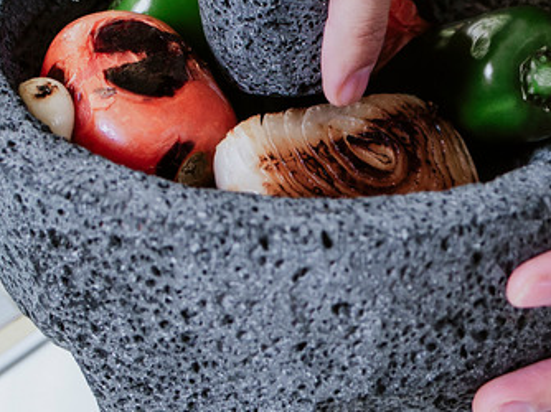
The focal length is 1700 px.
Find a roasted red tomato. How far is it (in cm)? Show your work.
Position in the image: (139, 94)
Opposite edges: (65, 28), (211, 159)
Apparent size = √((211 − 65)² + (159 − 28)²) = 196 px
True size ≈ 5.8 cm
Distance from the camera = focal length × true size / apparent size = 1700 × 5.8 / 196 = 50.3 cm
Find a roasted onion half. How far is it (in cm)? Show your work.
Position in the image: (345, 150)
Opposite edges: (213, 157), (464, 147)
Apparent size = √((464 − 213)² + (157 − 147)²) = 251 px
True size ≈ 7.4 cm
Distance from the camera = focal length × true size / apparent size = 1700 × 7.4 / 251 = 50.1 cm
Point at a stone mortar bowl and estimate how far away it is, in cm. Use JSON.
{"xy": [233, 249], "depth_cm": 43.9}
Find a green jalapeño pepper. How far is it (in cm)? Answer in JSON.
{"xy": [500, 73], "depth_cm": 51.9}
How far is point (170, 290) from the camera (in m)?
0.45
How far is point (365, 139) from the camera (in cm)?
50.6
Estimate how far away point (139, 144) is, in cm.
49.8
